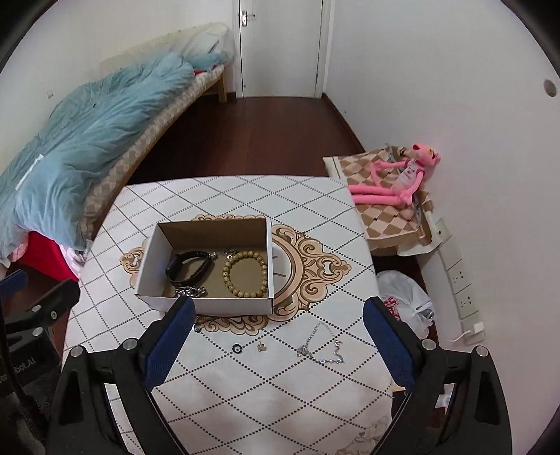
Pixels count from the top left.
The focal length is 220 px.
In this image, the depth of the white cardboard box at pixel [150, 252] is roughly twenty-seven centimetres.
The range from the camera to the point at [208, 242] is thirty-four centimetres.
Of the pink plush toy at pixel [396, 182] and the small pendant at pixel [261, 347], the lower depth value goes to the small pendant.
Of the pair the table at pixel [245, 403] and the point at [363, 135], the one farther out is the point at [363, 135].
